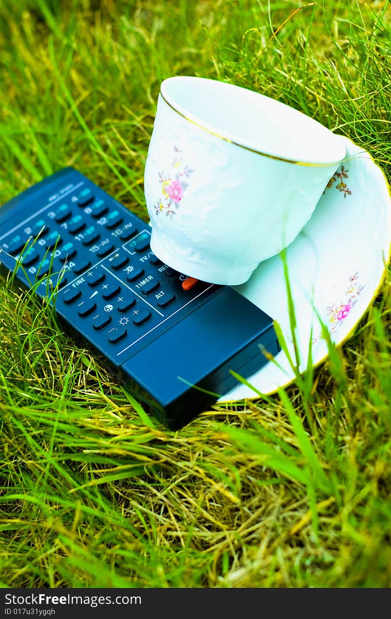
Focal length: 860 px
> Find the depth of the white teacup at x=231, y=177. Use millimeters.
The camera is 337 mm from the white teacup at x=231, y=177.
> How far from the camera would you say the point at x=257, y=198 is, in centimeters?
I'd estimate 34 cm.
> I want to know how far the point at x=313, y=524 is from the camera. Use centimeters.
Estimated at 31 cm.
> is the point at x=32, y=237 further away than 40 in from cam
no
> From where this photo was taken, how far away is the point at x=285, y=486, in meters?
About 0.34 m from the camera.
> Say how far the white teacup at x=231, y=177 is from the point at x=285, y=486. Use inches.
That's roughly 5 in.
